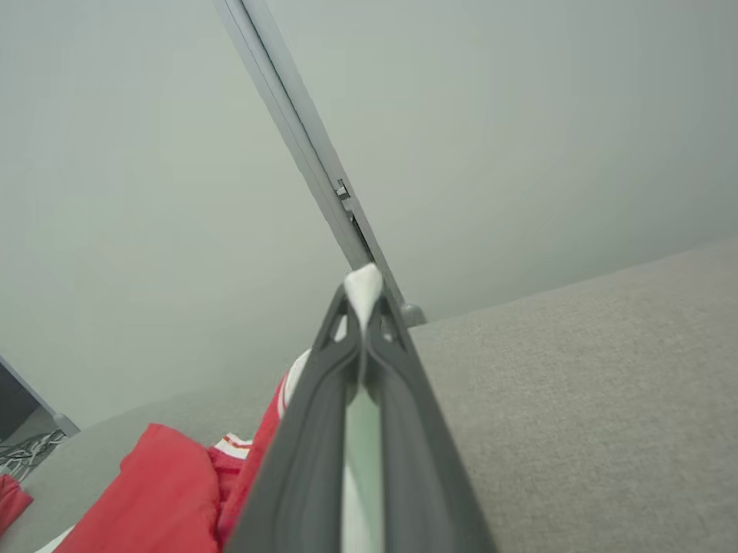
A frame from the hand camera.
<question>Is the spot at pixel <553, 317> or the spot at pixel <513, 90> the nearer one? Use a full sentence.</question>
<answer>In the comparison between the spot at pixel <553, 317> and the spot at pixel <513, 90>, the closer to the camera is the spot at pixel <553, 317>.</answer>
<question>Which lies at a shorter distance from the camera: the spot at pixel <203, 134> or the spot at pixel <621, 452>? Use a full sentence.</question>
<answer>Of the spot at pixel <621, 452> and the spot at pixel <203, 134>, the one nearer the lens is the spot at pixel <621, 452>.</answer>
<question>How far does the spot at pixel <431, 134> lie from the point of view of this shot (centimeters)? Use a full sentence.</question>
<answer>The estimated depth of the spot at pixel <431, 134> from the camera is 56.2 cm.</answer>
<question>Guess how far the spot at pixel <640, 381> is from the lens. Answer in centimeters. Use a full sentence.</question>
<answer>In camera coordinates, the spot at pixel <640, 381> has a depth of 23.6 cm.</answer>
<question>Can you tell how far the spot at pixel <510, 177> is from the camera (centimeters)? Use a full sentence.</question>
<answer>The spot at pixel <510, 177> lies at roughly 57.0 cm from the camera.</answer>
